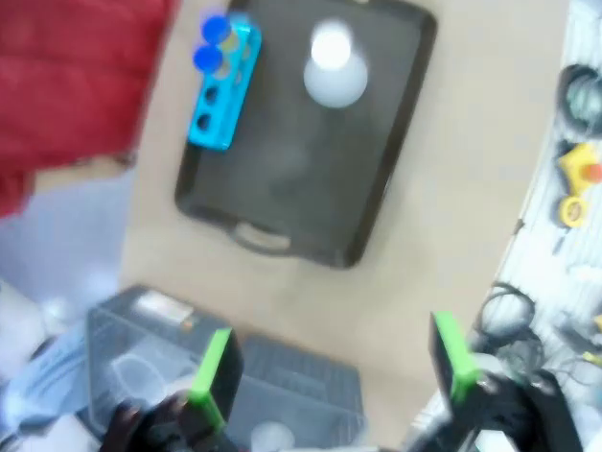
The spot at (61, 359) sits 119 centimeters from the camera.
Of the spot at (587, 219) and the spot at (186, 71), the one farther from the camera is the spot at (587, 219).
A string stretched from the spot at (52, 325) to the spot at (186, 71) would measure 221 centimeters.
